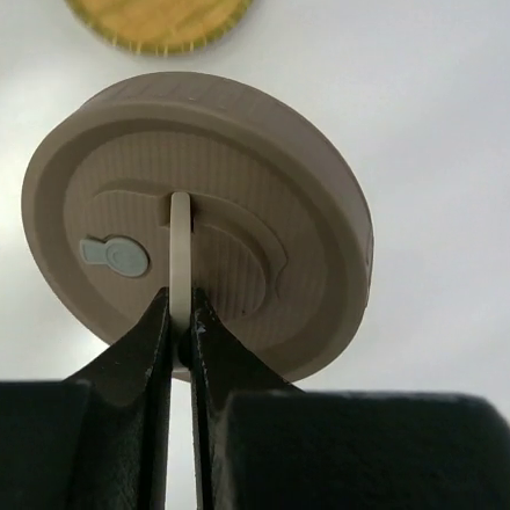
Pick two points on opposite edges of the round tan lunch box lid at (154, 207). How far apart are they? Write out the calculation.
Actual span ~ 10.6 cm
Opposite edges: (25, 181), (371, 252)
Span in pixels = sqrt((371 - 25)**2 + (252 - 181)**2) = 353 px
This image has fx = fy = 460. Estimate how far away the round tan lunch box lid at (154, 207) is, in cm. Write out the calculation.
Distance from the camera = focal length * actual span / span in pixels = 460 * 10.6 / 353 = 13.8 cm
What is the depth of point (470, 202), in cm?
44.1
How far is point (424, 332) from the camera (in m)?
0.450
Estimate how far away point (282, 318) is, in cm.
14.9
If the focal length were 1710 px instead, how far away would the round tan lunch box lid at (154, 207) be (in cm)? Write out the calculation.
Distance from the camera = focal length * actual span / span in pixels = 1710 * 10.6 / 353 = 51.3 cm
